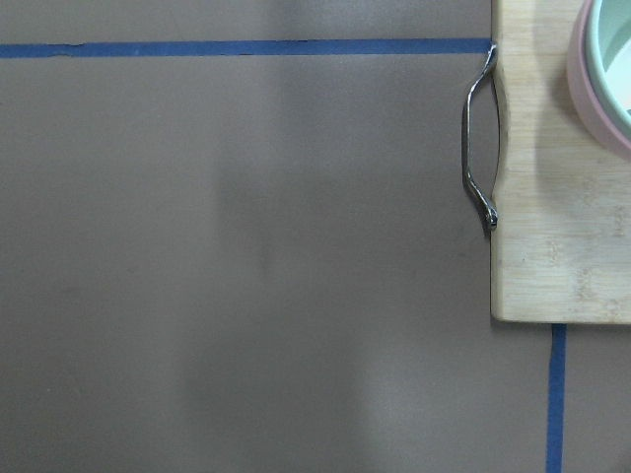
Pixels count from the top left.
Estimate depth: the spot at x=476, y=162.
=> Somewhere near 30 centimetres.
The wooden board seen at x=551, y=198 is how far from the camera?
=> 28 centimetres or so.
Could you work out the distance between the spot at x=466, y=21 and the spot at x=277, y=417?
=> Around 30 centimetres.
The spot at x=547, y=260 closer than 60 centimetres to the lens? Write 1 for yes and 0 for no.
=> 1
